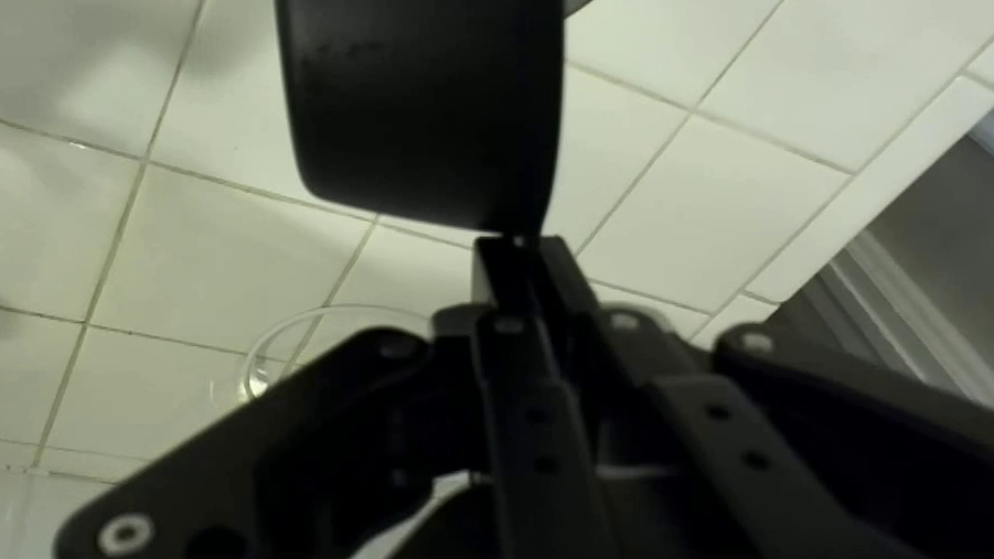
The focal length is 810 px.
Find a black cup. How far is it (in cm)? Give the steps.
Position in the image: (418, 10)
Opposite edges: (276, 12), (563, 12)
Size in pixels = 563 − 276 = 287 px
Physical size ≈ 4.3 cm
Depth = focal length × physical size ÷ size in pixels = 810 × 4.3 ÷ 287 = 12.1 cm
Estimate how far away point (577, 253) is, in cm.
45.6
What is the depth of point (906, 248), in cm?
147.2
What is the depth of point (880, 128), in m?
0.418
